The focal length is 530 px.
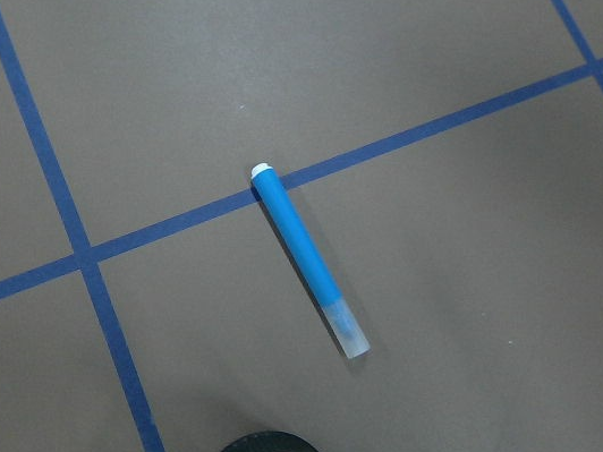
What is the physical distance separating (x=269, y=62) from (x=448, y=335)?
0.218 meters

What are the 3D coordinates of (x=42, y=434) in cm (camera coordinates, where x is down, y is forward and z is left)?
(11.4, 28.5, 14.2)

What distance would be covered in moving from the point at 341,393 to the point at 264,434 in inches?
2.03

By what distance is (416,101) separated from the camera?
376mm

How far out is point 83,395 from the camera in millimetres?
293

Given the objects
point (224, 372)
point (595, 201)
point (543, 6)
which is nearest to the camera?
point (224, 372)

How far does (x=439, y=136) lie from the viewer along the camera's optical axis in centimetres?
37.2

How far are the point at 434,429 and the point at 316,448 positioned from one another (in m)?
0.074

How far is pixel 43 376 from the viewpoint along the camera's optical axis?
0.957 feet

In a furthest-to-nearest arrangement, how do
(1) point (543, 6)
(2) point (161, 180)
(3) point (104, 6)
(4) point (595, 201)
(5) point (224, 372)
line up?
(1) point (543, 6) → (4) point (595, 201) → (3) point (104, 6) → (2) point (161, 180) → (5) point (224, 372)

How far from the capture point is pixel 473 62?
15.42 inches

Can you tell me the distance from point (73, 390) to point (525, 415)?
273 mm

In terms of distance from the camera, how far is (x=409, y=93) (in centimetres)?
37.6

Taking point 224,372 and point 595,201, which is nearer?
point 224,372

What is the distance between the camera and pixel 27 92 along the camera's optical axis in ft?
1.081

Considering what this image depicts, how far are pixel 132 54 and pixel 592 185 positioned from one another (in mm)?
335

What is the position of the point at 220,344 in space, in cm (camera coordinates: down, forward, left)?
(7.1, 31.2, 4.8)

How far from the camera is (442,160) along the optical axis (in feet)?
1.206

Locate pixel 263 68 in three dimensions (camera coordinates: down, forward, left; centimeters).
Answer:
(-10.9, 36.2, 2.6)

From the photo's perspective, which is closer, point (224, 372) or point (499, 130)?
point (224, 372)

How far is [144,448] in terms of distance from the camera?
0.958ft
